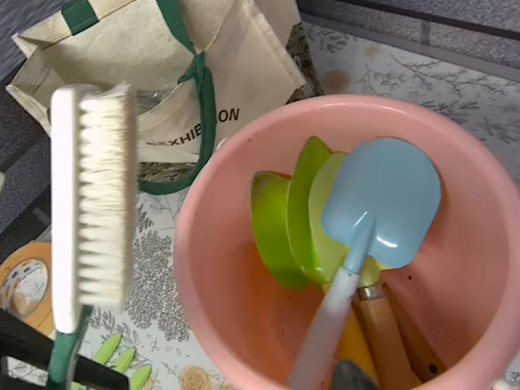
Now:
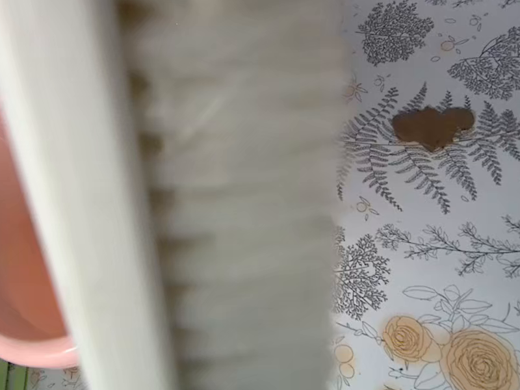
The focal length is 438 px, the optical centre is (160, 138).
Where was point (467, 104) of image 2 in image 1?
out of view
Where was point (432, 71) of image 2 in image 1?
out of view
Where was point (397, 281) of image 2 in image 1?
out of view
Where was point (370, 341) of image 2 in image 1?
out of view
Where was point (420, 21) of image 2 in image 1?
out of view
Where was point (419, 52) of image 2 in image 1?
out of view
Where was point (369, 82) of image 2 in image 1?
out of view
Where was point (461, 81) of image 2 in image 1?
out of view
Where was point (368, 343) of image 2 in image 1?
out of view
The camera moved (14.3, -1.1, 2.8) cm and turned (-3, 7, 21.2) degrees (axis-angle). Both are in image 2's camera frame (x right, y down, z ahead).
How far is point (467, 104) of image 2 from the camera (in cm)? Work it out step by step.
In image 1: out of view, so can't triangulate
Estimated depth: about 33.6 cm
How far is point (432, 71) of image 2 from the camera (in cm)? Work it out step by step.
In image 1: out of view, so can't triangulate
Estimated depth: about 35.9 cm
